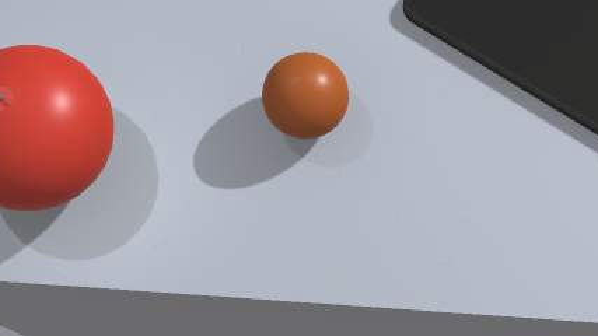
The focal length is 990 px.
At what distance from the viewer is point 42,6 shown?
0.539 metres

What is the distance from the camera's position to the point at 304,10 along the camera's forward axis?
1.717 ft

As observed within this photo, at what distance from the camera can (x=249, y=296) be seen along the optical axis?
0.476 meters

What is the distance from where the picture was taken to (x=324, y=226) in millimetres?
484

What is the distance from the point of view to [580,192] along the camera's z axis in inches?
18.77

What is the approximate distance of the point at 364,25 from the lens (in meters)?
0.517
